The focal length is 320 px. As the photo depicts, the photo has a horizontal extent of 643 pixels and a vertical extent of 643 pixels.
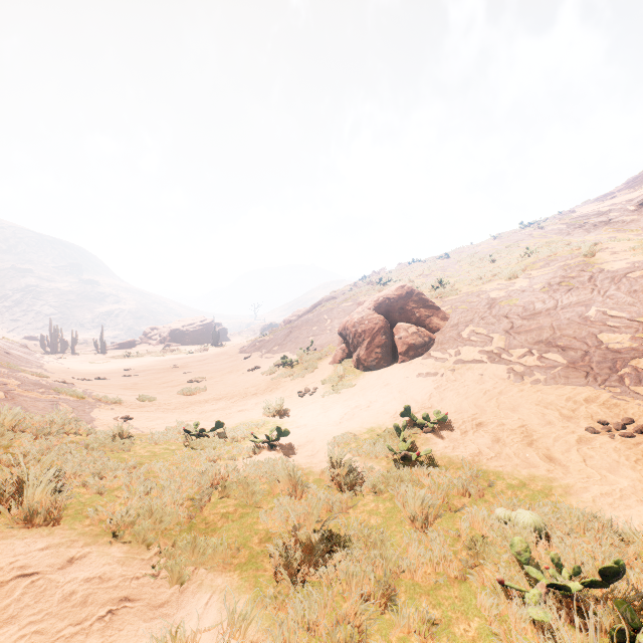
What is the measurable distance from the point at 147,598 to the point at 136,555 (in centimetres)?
55

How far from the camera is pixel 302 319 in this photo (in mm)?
20734

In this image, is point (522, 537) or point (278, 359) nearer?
point (522, 537)

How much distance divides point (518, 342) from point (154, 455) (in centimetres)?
853

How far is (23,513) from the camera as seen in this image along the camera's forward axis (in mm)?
2986

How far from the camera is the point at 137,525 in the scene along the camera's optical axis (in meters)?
3.18

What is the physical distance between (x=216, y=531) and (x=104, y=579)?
993 mm

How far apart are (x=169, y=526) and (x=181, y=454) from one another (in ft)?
7.18

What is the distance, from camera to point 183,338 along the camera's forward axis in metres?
54.8

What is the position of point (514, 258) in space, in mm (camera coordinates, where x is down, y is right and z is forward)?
(-2922, 9000, 14961)

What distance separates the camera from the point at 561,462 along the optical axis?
14.3 ft

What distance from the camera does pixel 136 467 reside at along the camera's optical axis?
4.48 metres

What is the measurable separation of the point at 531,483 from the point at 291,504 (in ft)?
9.73

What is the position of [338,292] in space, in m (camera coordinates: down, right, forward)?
(-2.40, 1.39, 26.98)

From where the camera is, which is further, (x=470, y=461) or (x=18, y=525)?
(x=470, y=461)

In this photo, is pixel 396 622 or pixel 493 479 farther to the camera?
pixel 493 479

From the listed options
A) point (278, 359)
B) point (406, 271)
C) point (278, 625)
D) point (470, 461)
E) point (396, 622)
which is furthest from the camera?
point (406, 271)

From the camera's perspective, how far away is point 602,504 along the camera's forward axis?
3.46 m

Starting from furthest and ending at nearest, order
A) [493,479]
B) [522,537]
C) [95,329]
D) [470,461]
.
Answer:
[95,329] > [470,461] > [493,479] > [522,537]

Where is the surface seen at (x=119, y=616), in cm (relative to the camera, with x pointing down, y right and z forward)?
(206, -142, 225)

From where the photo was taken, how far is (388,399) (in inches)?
305

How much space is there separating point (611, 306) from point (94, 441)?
36.7 feet

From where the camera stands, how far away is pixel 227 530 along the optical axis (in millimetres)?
3311
